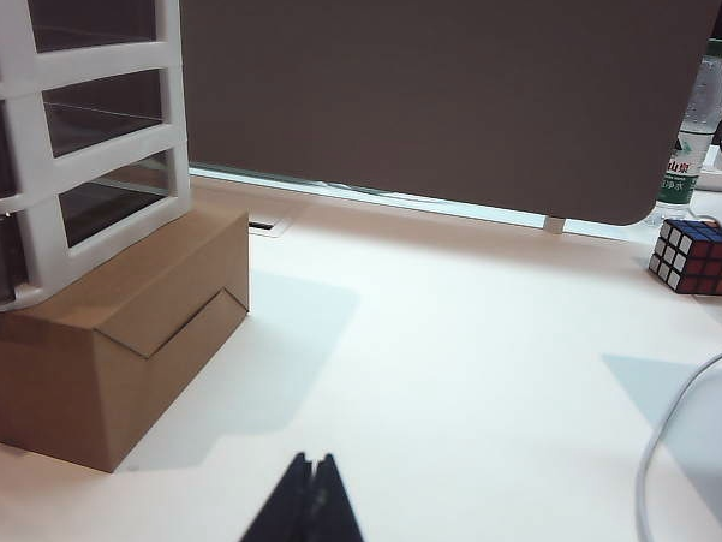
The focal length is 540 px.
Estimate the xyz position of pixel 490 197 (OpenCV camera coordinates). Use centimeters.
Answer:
(16.0, -9.0, 67.1)

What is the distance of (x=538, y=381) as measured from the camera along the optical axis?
402 millimetres

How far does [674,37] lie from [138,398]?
1.947 feet

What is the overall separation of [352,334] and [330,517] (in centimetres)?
35.4

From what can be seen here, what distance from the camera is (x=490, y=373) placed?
0.406 m

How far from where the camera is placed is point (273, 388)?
370 millimetres

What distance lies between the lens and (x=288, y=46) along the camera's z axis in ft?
2.117

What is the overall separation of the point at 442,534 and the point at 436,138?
47.7 cm

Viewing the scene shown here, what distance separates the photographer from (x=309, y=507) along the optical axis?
92 millimetres

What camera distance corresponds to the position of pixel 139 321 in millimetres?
291

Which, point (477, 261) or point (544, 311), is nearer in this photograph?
point (544, 311)

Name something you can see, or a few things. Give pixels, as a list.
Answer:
- white cable (662, 429)
- water bottle (696, 121)

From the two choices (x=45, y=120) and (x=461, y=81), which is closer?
(x=45, y=120)

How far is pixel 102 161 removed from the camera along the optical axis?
0.290 metres

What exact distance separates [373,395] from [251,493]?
108 mm

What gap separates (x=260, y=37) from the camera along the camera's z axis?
2.127 feet

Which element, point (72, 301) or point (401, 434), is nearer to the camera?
point (72, 301)

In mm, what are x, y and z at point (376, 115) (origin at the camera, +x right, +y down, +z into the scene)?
(19, -187, 658)
